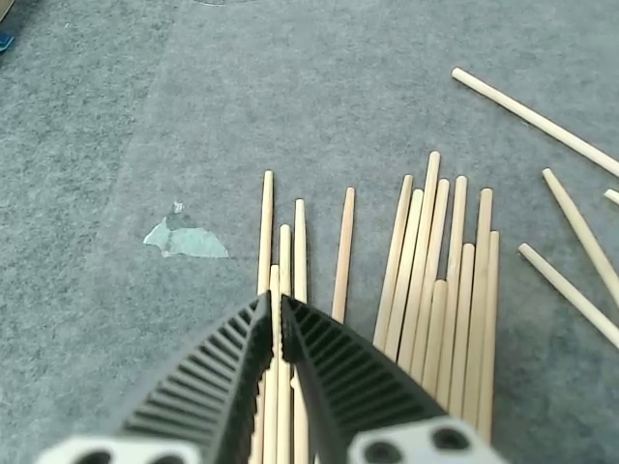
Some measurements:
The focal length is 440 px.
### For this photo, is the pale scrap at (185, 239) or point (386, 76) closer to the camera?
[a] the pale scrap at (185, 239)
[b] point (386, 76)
a

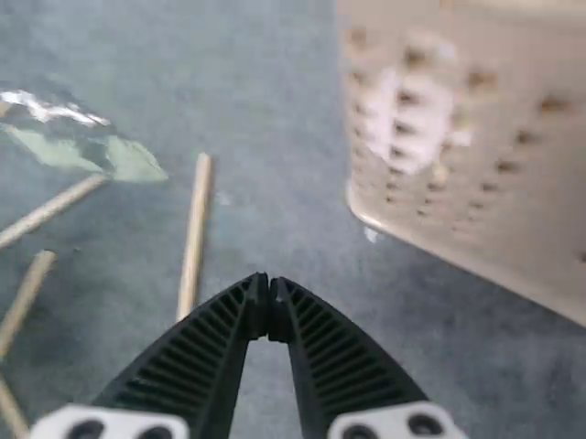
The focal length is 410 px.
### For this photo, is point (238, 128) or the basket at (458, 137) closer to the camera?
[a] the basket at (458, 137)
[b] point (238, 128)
a

